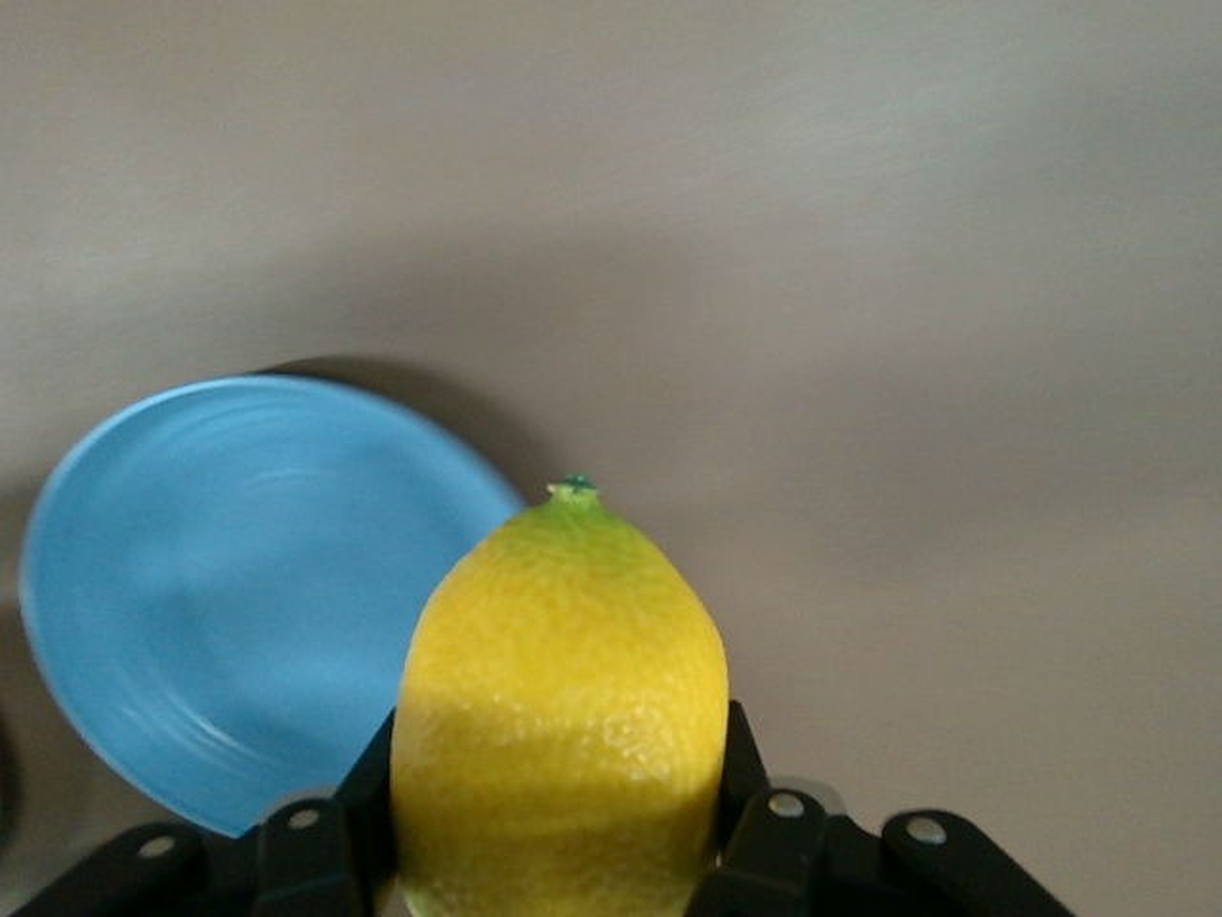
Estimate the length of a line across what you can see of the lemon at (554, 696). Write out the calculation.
Physical span ≈ 5.6 cm
Opposite edges: (400, 696), (726, 696)
Span in the image = 726 - 400 = 326 px
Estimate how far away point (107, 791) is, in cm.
33.9
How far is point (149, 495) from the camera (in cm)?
27.9
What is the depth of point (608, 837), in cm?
10.9
